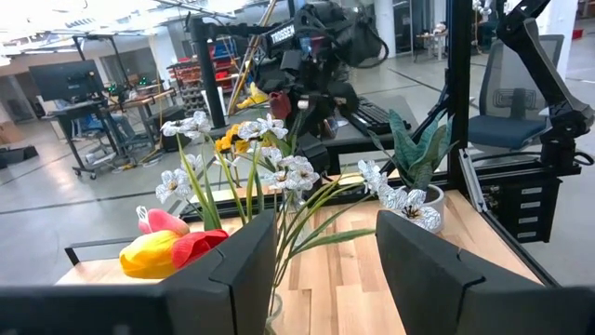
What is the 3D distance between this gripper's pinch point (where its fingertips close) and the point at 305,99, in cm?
49.6

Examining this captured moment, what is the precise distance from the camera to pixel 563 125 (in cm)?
66.9

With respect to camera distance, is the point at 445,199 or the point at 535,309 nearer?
the point at 535,309

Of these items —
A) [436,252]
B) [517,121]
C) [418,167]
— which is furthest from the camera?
[517,121]

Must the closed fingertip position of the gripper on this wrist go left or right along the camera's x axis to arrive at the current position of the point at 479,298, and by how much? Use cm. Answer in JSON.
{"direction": "right", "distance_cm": 2.3}

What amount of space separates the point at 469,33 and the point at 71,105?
4322 mm

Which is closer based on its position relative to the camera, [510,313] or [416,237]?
[510,313]

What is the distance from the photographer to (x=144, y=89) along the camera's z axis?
408.9 cm

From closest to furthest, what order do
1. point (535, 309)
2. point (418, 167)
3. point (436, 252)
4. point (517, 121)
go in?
point (535, 309), point (436, 252), point (418, 167), point (517, 121)

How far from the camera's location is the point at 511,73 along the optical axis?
2.193 meters

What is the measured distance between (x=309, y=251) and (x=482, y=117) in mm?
2325

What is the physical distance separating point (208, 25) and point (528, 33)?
932 mm

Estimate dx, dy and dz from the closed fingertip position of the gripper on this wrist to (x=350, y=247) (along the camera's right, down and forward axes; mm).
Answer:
(95, 141, 515)

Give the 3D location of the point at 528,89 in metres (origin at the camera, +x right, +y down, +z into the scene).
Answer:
(1.645, -0.582, 2.145)

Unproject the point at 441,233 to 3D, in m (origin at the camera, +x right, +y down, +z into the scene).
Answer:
(0.288, 0.128, 0.612)

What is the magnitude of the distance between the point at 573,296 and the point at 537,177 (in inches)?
34.05

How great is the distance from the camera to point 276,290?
0.554 meters

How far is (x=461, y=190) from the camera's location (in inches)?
28.49

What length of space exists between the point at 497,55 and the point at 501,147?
73.1 cm

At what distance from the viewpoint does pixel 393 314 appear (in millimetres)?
465

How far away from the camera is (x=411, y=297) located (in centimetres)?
8.0

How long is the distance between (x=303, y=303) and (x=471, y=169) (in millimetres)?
478

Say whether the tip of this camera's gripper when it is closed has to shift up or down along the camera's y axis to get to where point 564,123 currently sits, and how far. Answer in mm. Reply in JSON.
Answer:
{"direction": "up", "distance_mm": 125}

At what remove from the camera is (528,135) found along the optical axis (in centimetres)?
201.1

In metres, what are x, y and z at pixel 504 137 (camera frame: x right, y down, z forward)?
(1.401, -0.229, 2.046)

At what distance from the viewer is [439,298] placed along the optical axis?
0.067 m

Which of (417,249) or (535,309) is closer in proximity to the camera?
(535,309)
